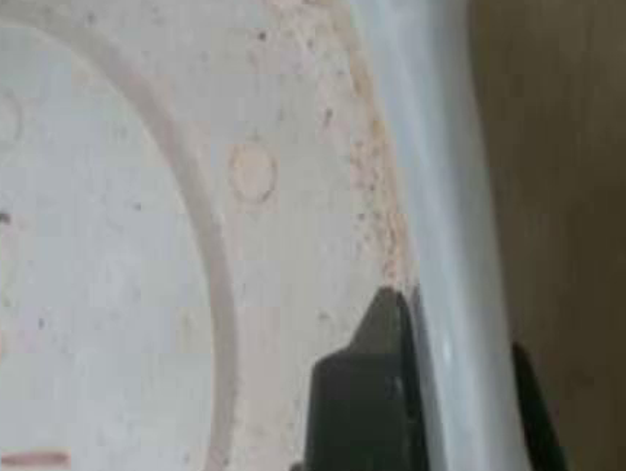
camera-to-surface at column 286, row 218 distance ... 16.7cm
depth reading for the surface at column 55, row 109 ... 17.5cm
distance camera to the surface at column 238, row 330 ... 17.1cm
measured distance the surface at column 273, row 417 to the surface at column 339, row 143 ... 5.1cm
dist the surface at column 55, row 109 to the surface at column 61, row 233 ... 2.2cm
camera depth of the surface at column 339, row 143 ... 16.5cm
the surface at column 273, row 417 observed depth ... 17.1cm
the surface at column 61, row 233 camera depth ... 17.7cm
